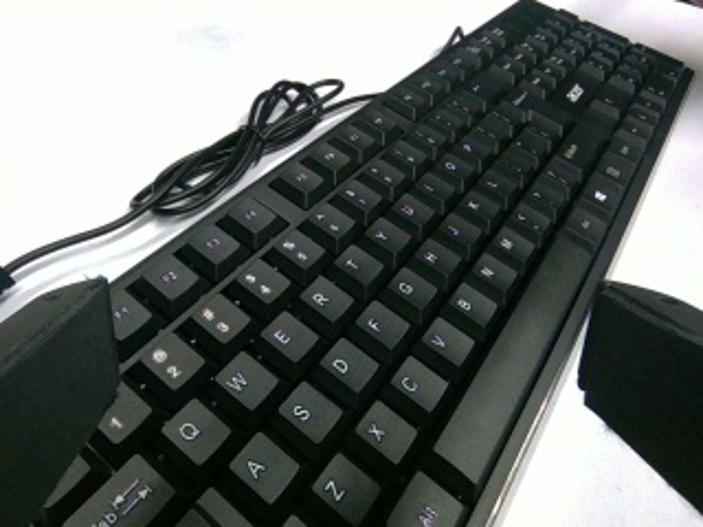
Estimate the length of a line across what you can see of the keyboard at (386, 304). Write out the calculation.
Real span ≈ 13.1 cm
Opposite edges: (199, 220), (554, 380)
Span in pixels = sqrt((554 - 199)^2 + (380 - 220)^2) = 389 px
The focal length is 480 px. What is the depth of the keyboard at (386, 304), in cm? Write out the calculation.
Distance from the camera = focal length * real span / span in pixels = 480 * 13.1 / 389 = 16.2 cm
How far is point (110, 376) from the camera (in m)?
0.083
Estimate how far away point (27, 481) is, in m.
0.064
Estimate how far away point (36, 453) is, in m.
0.066
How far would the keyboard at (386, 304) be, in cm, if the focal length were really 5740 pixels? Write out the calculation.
Distance from the camera = focal length * real span / span in pixels = 5740 * 13.1 / 389 = 193.3 cm
